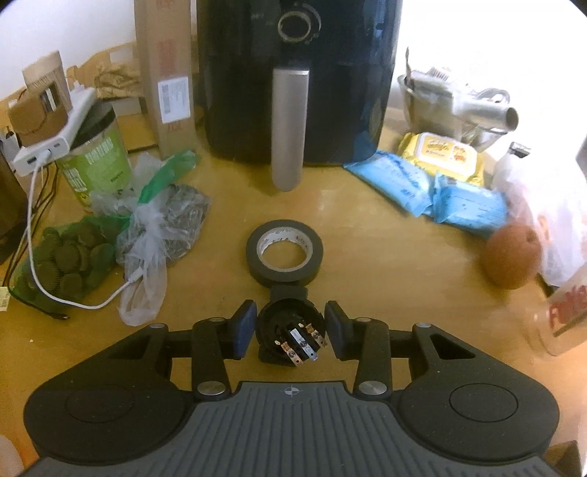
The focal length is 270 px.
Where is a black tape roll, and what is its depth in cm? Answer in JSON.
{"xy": [276, 230], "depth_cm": 26.8}
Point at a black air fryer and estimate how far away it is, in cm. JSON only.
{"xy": [296, 78], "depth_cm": 20.7}
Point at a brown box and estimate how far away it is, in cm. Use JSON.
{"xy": [174, 93], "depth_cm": 28.3}
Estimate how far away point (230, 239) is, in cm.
28.0
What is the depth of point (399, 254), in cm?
27.8
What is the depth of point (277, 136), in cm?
24.6
